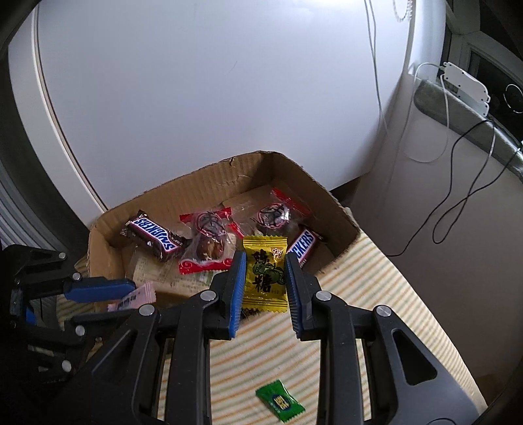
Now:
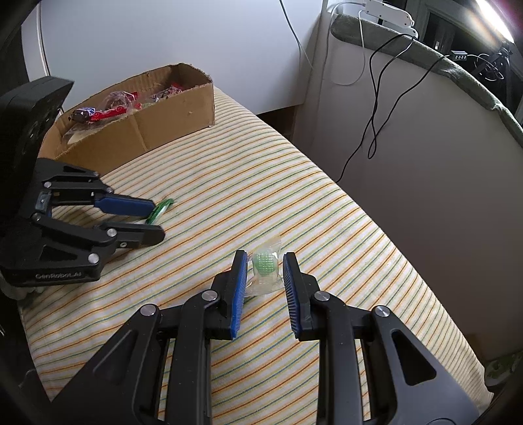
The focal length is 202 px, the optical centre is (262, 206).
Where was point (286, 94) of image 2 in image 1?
[359, 165]
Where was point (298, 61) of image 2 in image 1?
[376, 130]
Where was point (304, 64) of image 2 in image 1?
[380, 132]
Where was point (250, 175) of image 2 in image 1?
hidden
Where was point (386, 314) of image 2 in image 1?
on the gripper
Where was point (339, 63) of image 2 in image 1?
[417, 137]
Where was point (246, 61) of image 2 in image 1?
[334, 135]
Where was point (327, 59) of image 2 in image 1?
[404, 129]
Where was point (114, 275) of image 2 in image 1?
out of view
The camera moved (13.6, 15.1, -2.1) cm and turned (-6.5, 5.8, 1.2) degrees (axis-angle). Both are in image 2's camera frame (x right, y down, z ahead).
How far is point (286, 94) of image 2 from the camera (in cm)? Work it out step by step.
Match in image 1: (359, 165)
Lens distortion: too large to triangulate
Depth by eye: about 51.3 cm
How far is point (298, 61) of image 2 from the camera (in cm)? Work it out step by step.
Match in image 1: (376, 130)
Lens distortion: too large to triangulate
Depth by eye: about 43.8 cm
